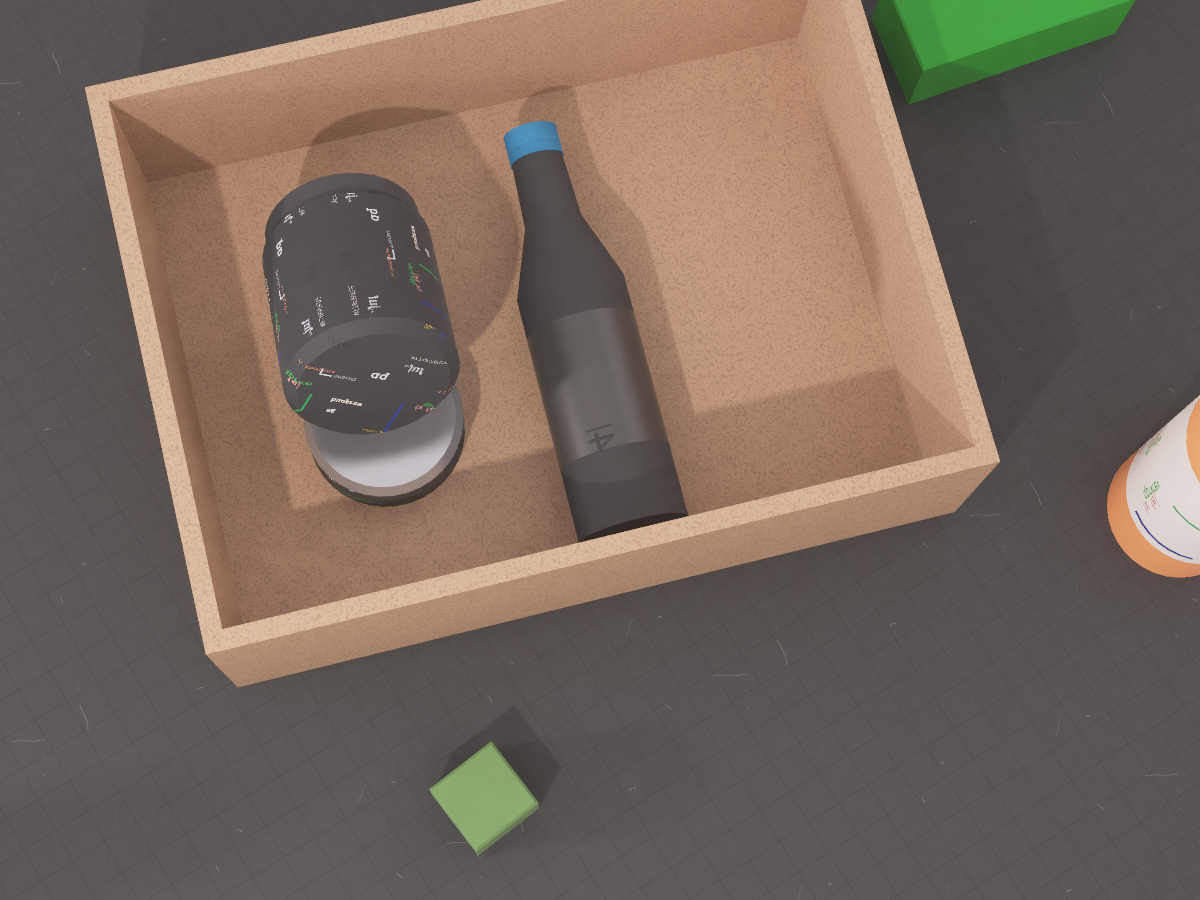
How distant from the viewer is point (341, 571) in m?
1.186

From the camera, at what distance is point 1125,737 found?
3.876ft

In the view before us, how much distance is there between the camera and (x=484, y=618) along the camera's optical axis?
115.8 cm

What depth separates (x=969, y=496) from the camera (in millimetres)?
1210

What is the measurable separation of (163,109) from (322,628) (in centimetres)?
29.1

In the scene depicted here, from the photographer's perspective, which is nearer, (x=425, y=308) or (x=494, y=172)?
(x=425, y=308)

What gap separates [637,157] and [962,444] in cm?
26.5

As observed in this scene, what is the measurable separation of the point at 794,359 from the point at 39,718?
452 mm

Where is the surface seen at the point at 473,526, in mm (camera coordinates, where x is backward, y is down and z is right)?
(-1194, 42, -69)

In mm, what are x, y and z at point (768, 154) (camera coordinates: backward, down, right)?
(-1251, -168, 96)

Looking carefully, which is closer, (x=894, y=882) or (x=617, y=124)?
(x=894, y=882)

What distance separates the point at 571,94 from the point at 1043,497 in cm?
34.9

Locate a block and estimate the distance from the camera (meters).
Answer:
(484, 798), 1.123 meters

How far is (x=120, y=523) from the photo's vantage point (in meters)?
1.192

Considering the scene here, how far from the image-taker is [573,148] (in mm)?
1248

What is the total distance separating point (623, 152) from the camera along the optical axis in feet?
4.095

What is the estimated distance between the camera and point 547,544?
1193 mm

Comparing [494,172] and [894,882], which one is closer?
[894,882]
